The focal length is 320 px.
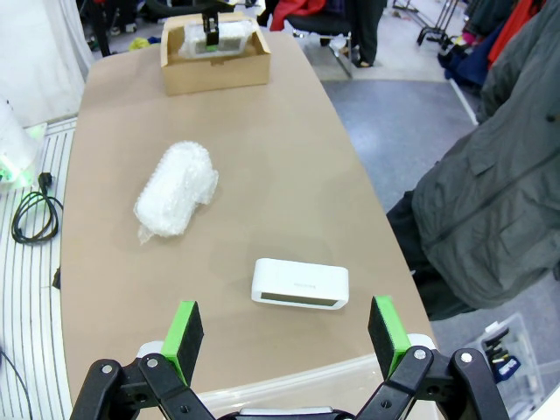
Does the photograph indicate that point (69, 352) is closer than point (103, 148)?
Yes

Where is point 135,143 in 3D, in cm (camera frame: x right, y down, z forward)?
(-30.2, -15.2, 60.3)

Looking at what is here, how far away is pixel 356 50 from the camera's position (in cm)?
226.6

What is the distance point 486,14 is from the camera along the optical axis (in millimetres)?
2116

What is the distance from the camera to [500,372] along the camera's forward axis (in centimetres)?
122.1

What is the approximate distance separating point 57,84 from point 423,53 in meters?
3.069

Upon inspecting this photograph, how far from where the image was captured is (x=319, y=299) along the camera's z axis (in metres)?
0.431

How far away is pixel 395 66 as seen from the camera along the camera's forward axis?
2413 mm

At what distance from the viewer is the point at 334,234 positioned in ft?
1.792

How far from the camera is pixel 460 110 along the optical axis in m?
2.254

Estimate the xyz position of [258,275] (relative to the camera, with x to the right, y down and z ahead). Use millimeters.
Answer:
(-30, 80, 429)

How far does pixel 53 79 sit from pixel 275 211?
175.4 cm

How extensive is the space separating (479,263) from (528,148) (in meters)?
0.248

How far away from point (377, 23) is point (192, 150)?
2.185m

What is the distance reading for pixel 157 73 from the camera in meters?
0.715

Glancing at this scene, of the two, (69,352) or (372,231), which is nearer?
(69,352)

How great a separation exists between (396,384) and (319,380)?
308mm

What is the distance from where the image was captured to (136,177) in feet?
1.850

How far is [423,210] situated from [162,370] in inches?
26.40

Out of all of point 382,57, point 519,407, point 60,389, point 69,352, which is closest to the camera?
point 69,352

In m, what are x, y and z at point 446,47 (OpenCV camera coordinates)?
(1.688, -1.717, 2.618)

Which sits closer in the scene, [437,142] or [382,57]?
[437,142]

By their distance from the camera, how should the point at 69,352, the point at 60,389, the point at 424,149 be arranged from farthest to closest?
the point at 424,149 > the point at 60,389 > the point at 69,352
